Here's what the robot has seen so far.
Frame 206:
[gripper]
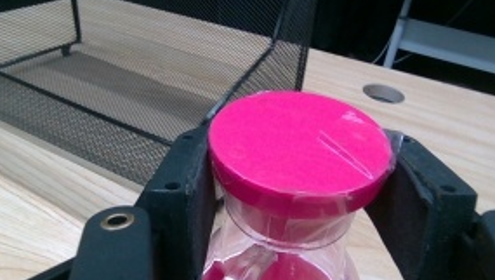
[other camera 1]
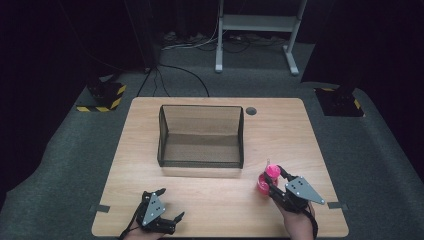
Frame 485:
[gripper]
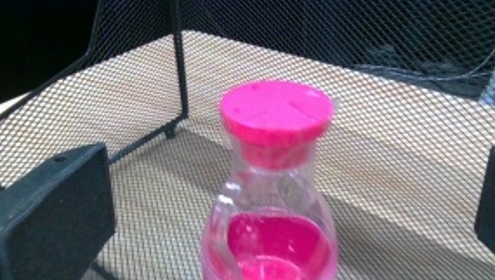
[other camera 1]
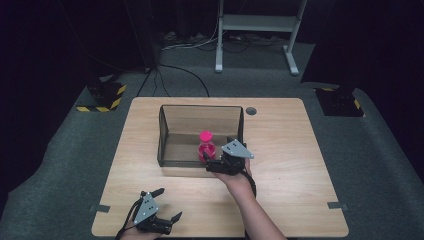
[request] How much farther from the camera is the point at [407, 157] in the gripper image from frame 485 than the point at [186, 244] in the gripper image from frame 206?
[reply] 23.9 cm
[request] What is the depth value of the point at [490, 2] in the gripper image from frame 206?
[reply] 164.1 cm
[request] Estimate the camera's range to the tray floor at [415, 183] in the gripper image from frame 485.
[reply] 28.5 cm
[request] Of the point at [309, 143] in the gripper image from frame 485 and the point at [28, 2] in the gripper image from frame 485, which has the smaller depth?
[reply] The point at [309, 143] in the gripper image from frame 485
